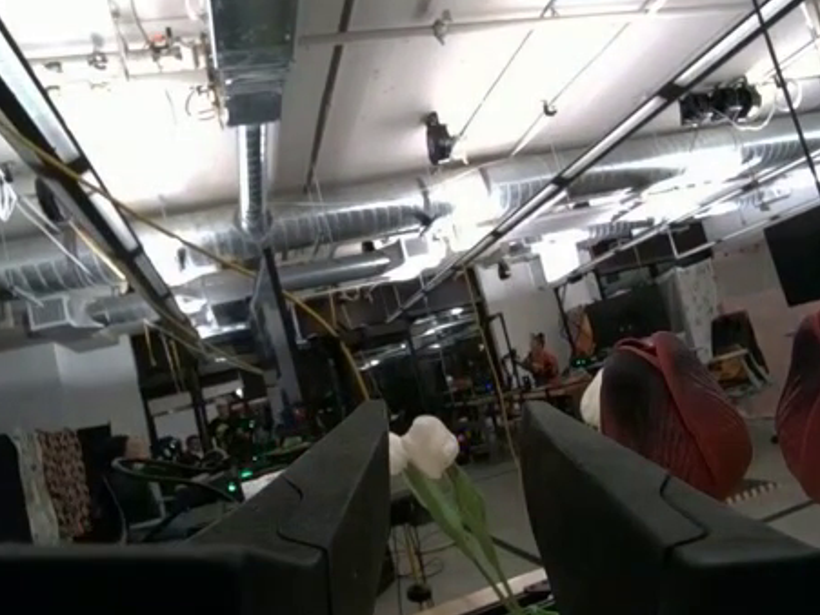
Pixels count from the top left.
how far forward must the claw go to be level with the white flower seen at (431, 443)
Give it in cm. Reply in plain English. Still 26.4 cm.
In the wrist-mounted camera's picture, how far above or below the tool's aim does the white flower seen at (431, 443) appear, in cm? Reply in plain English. That's 16.8 cm down, gripper frame.
